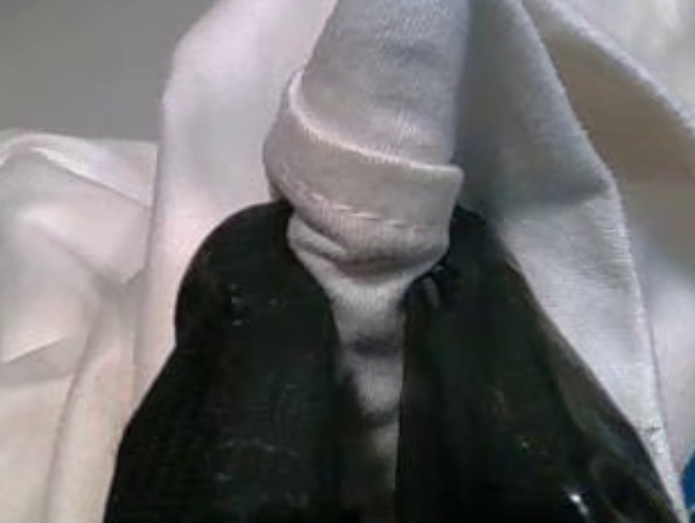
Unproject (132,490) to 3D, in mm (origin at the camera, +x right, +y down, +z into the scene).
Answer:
(-15, 16, 63)

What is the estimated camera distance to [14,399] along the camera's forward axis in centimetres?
14.2

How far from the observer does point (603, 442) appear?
0.066 m

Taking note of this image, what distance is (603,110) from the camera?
99mm

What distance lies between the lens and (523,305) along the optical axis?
0.244 feet

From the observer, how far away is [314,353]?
0.070 meters

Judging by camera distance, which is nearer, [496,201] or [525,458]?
[525,458]

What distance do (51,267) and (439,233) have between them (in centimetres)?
13.2

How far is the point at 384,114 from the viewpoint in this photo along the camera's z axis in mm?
73

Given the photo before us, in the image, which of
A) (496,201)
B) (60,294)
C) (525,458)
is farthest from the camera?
(60,294)

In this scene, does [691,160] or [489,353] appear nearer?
[489,353]

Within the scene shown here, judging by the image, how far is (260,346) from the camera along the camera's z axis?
6.8 centimetres

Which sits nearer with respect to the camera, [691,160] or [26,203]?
[691,160]

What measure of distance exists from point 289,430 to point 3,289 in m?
0.151

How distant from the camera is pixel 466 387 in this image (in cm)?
6.9

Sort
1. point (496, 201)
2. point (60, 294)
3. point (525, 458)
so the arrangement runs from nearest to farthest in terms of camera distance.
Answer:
point (525, 458) < point (496, 201) < point (60, 294)

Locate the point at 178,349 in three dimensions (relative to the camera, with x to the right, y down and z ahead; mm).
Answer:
(-13, 7, 72)

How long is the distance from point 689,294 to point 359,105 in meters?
0.051

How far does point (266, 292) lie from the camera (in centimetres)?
7.3

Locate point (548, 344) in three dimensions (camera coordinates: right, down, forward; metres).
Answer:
(0.015, 0.006, 0.071)
